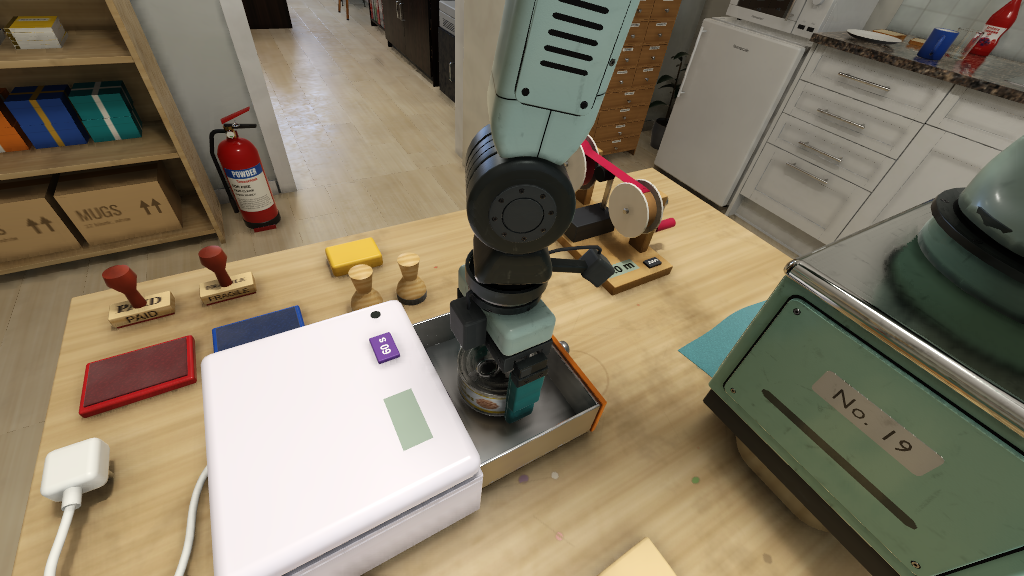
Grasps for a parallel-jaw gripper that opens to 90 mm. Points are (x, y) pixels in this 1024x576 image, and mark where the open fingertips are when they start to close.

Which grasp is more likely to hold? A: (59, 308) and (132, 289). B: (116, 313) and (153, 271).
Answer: B

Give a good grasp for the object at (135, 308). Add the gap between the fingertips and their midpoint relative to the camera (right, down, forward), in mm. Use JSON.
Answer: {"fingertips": [[100, 308], [155, 274]], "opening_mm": 64, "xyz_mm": [-440, 3, 482]}

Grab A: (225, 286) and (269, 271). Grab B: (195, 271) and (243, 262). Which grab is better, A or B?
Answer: B

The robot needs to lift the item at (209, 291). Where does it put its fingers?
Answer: [[197, 275], [242, 267]]

